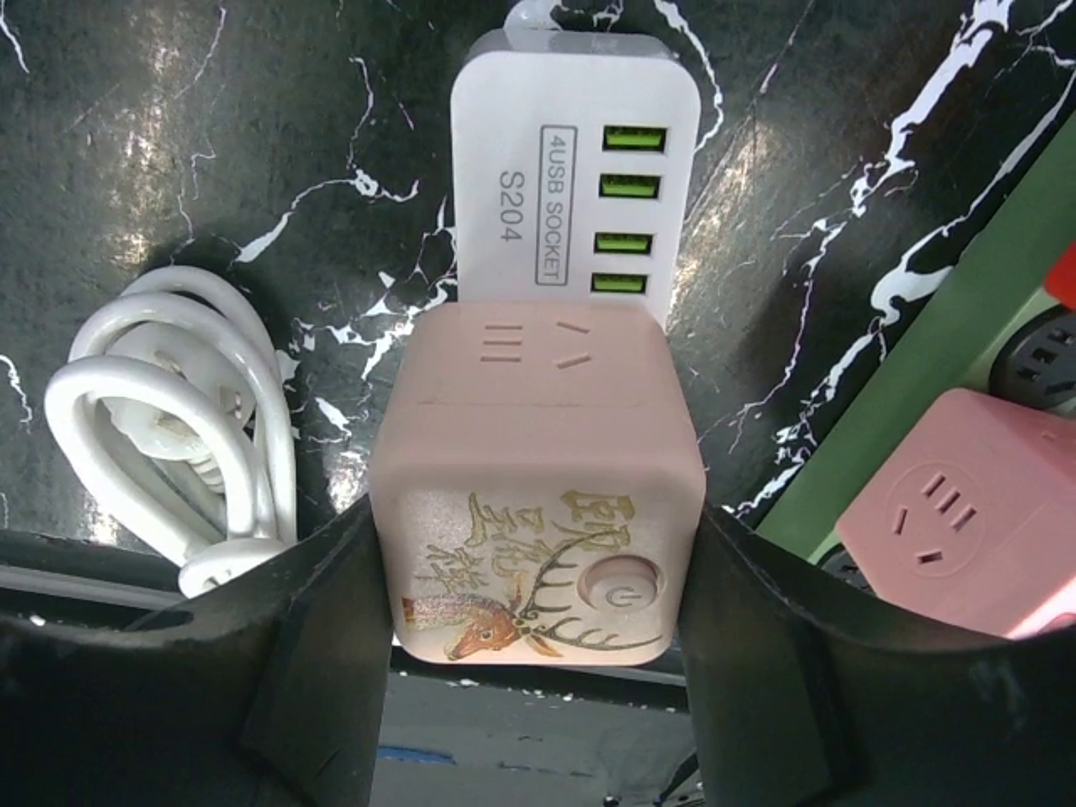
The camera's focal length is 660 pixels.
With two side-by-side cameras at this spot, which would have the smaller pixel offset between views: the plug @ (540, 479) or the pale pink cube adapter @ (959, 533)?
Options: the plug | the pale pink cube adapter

the pale pink cube adapter

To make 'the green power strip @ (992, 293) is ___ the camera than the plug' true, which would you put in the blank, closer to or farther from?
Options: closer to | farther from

farther from

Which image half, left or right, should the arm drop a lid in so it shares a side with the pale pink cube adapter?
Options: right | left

right

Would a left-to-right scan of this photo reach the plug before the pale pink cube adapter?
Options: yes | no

yes

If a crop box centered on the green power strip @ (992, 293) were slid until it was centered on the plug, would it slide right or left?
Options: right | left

left

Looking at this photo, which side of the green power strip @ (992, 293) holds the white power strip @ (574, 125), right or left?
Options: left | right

left

